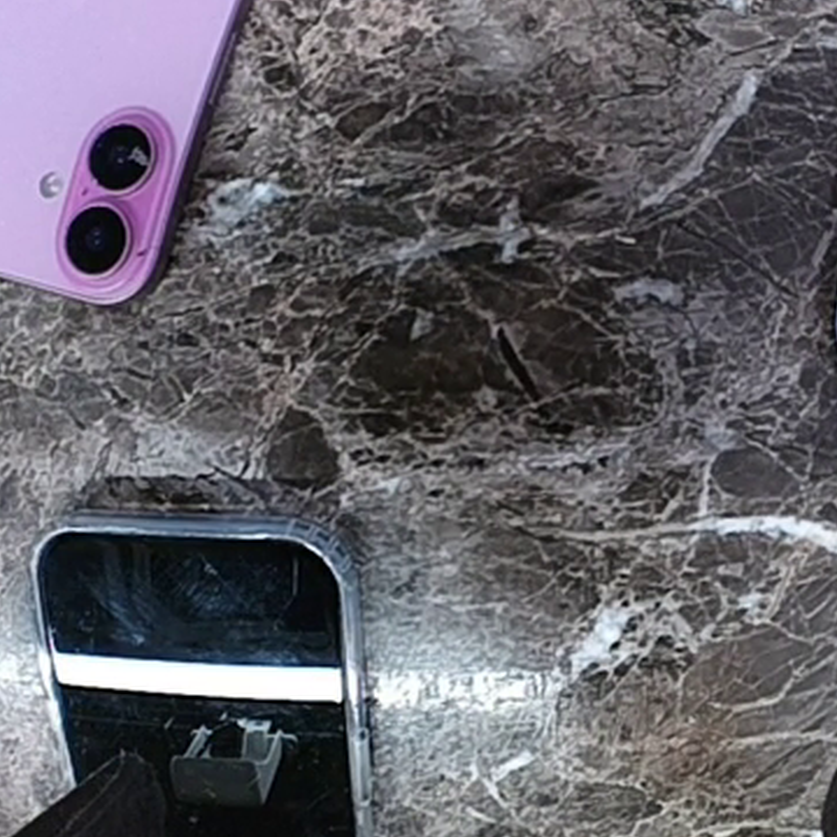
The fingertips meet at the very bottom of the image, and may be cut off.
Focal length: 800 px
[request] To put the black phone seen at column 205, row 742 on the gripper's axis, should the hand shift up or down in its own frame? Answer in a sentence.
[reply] Move the gripper down.
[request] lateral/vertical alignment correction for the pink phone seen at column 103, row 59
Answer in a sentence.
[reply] Shift it 85 millimetres left and 92 millimetres up.
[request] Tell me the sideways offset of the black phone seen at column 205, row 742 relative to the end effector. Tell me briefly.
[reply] From here, 66 millimetres left.
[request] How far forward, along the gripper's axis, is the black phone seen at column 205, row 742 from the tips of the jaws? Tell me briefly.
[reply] Roughly 50 millimetres.
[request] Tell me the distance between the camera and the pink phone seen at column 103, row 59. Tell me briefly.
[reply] Approximately 145 millimetres.
